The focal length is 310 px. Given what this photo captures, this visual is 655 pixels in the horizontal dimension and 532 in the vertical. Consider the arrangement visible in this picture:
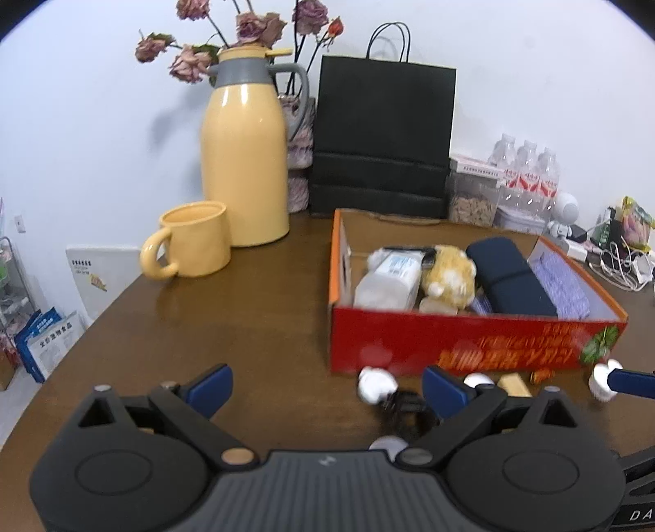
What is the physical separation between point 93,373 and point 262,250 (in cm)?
29.6

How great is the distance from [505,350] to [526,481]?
212 millimetres

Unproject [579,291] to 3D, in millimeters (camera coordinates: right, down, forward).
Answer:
(301, -5, 274)

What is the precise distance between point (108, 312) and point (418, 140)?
56.3 centimetres

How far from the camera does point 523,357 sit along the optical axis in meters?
0.229

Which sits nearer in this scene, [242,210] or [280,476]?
[280,476]

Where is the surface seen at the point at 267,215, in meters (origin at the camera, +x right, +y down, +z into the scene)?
(-0.092, -0.121, 0.445)

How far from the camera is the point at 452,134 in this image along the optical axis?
56.6 cm

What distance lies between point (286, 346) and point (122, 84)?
85.4 cm

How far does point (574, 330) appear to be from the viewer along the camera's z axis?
210 millimetres

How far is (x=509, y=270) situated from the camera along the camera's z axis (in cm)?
29.4

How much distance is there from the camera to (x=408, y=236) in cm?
40.9

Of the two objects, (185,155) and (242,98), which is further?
(185,155)

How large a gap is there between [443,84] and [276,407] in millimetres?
561

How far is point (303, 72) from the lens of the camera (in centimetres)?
35.2

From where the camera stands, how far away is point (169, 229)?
0.333 m

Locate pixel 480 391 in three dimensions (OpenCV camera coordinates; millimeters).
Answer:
(55, 35, 96)

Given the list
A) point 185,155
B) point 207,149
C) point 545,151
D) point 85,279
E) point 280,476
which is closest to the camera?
point 280,476

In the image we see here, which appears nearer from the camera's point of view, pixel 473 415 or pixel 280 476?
pixel 280 476

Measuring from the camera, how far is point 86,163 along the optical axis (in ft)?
2.149

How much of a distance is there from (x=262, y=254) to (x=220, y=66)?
0.991 ft

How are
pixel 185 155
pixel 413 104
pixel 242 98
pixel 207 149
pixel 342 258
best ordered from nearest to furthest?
pixel 342 258, pixel 242 98, pixel 207 149, pixel 413 104, pixel 185 155

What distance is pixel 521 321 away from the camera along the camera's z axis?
20.5 centimetres
